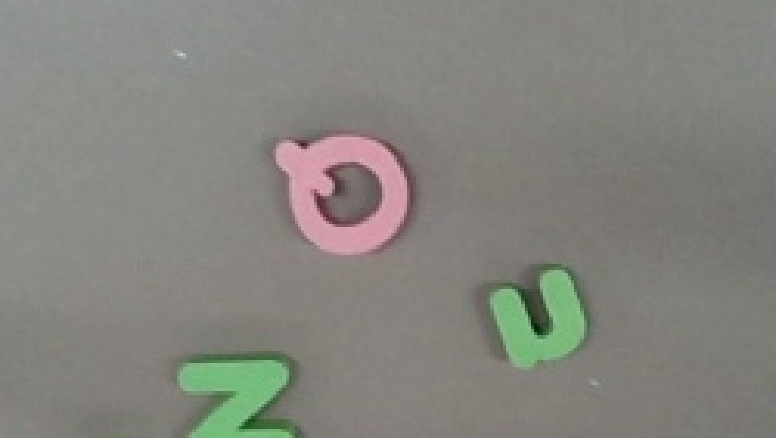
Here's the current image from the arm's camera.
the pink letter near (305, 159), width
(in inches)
about 1.3in
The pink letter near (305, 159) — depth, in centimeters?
about 32.7cm
